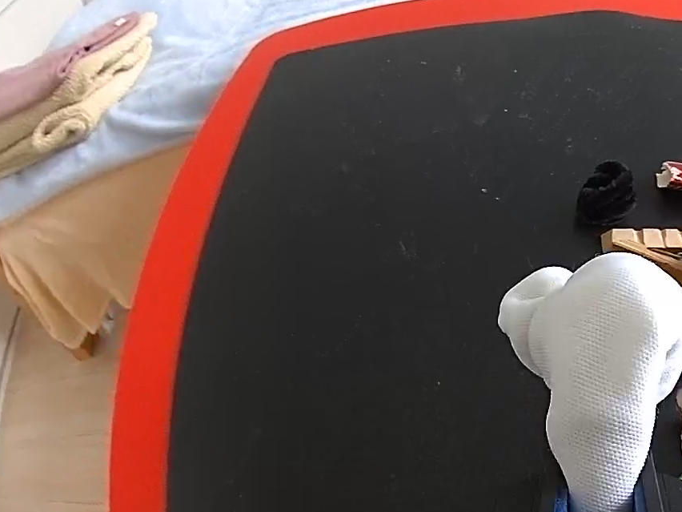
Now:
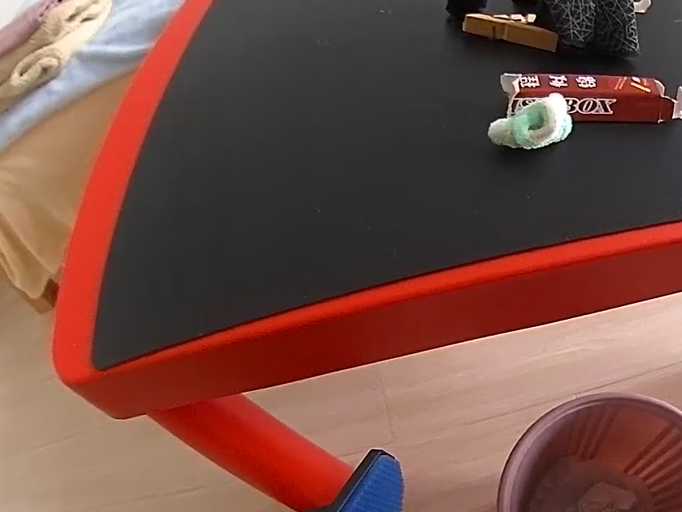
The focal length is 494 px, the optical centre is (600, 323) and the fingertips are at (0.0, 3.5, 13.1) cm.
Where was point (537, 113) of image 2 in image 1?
out of view
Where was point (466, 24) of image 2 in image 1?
[606, 244]
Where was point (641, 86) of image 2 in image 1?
out of view
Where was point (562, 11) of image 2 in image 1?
out of view
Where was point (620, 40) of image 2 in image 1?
out of view
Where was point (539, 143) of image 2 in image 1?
out of view
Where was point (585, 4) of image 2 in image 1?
out of view
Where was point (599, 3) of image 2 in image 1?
out of view
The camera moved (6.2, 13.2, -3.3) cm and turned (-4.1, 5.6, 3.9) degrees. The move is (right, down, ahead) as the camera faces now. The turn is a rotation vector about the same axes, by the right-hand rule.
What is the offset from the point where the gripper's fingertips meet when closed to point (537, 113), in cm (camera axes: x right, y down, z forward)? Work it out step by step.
In image 1: out of view, so can't triangulate
Estimated depth ~ 20.1 cm
Right of the camera ~ -2.7 cm
Down from the camera ~ -9.2 cm
From the fingertips = (right, down, depth) - fingertips = (-2.7, -9.2, 20.1) - (0.0, 3.5, 13.1) = (-2.7, -12.7, 7.0) cm
Between the fingers? no
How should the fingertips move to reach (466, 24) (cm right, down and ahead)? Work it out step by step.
In image 1: (606, 244)
Lens distortion: too large to triangulate
Estimated depth ~ 24.9 cm
Right of the camera ~ -8.0 cm
Down from the camera ~ -17.9 cm
From the fingertips = (right, down, depth) - fingertips = (-8.0, -17.9, 24.9) - (0.0, 3.5, 13.1) = (-8.0, -21.4, 11.8) cm
Between the fingers? no
